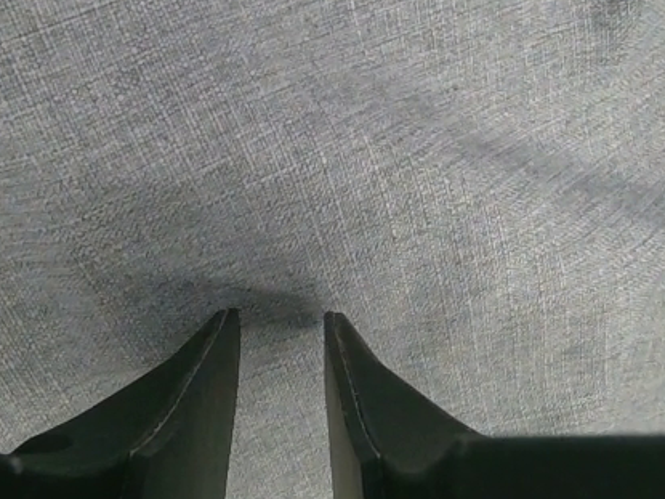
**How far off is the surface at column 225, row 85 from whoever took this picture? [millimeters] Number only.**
136

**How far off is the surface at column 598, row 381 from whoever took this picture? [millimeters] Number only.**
217

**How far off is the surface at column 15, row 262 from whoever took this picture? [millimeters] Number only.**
132

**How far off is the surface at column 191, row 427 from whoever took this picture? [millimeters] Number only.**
89

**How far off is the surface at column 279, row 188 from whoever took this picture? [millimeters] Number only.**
149

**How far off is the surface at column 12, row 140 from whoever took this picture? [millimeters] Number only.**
124

